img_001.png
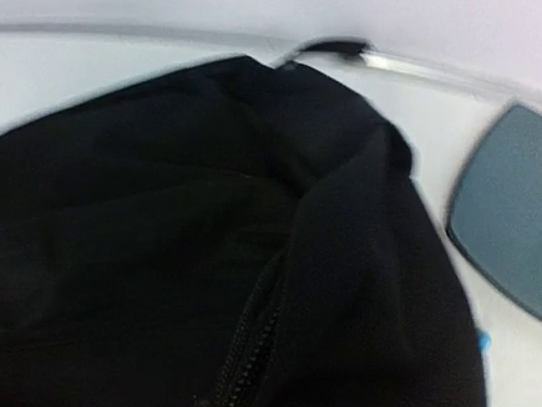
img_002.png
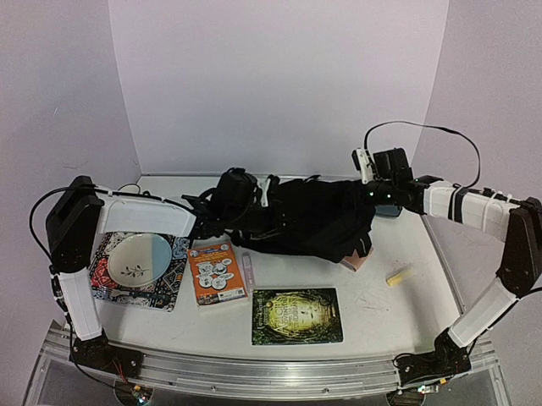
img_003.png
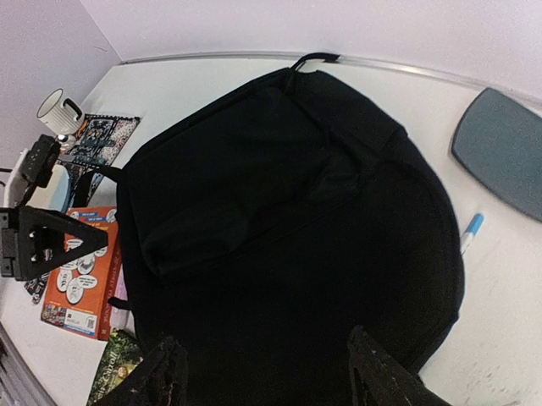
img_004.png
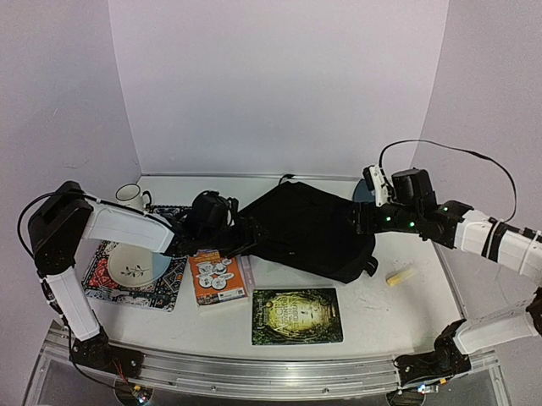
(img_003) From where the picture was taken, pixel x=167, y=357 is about 8.3 centimeters away.
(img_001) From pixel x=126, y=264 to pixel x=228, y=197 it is 8.2 centimeters.
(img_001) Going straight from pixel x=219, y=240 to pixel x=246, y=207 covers 2.9 centimeters.
